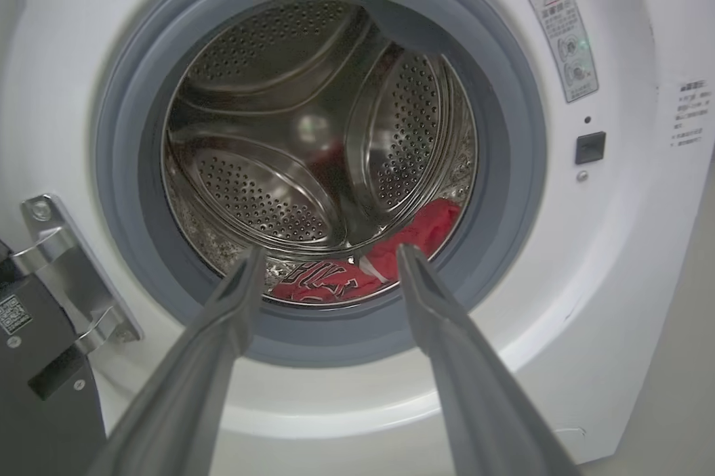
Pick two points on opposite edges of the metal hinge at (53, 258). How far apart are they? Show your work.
Physical size ≈ 12.1 cm
Edges: (21, 207), (105, 342)
Size in the image = √((105 − 21)² + (342 − 207)²) = 159 px
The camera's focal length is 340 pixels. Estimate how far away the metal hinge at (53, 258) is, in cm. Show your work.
Depth = focal length × physical size / size in the image = 340 × 12.1 / 159 = 25.9 cm
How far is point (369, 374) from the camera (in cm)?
35.3
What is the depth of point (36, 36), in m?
0.196
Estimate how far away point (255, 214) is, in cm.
68.7
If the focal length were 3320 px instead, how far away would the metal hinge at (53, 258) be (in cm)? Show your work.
Depth = focal length × physical size / size in the image = 3320 × 12.1 / 159 = 252.7 cm
